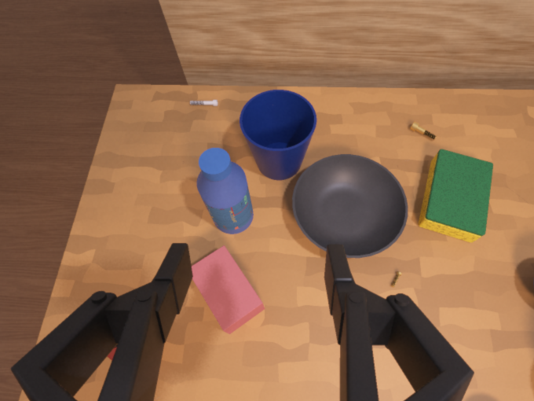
**How do I reposition the tool tip sideways and up or down so it's aimed at the bolt at (396, 279) (cm)?**
14.5 cm right, 17.2 cm down.

**Where does the sponge at (457, 196) sit laterally compared with the fingertips (cm)?**
22.7 cm right.

**Find: distance between gripper tips and the bolt at (204, 102). I need it in cm.**
42.1 cm.

